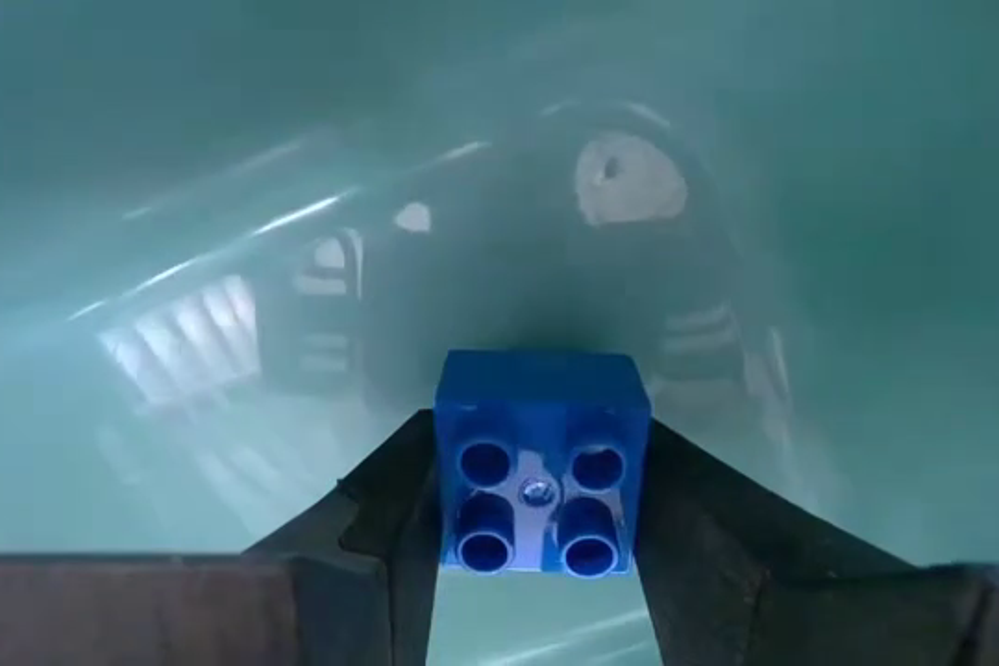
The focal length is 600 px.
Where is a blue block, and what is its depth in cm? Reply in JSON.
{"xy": [541, 409], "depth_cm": 8.5}
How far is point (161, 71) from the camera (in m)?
0.099
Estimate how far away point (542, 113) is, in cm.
9.9
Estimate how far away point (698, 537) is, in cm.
7.3
